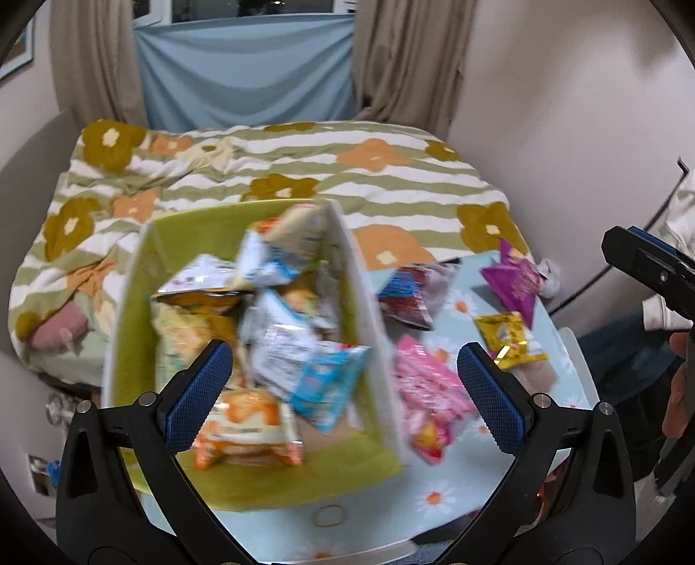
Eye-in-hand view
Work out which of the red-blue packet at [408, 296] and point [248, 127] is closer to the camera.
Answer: Looks like the red-blue packet at [408, 296].
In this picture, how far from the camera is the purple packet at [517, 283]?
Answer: Roughly 0.355 meters from the viewpoint.
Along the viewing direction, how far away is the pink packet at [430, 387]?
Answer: Around 0.246 meters.
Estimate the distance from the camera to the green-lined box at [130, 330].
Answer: I'd say 0.203 meters.
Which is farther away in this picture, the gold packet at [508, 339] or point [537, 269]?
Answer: My answer is point [537, 269].
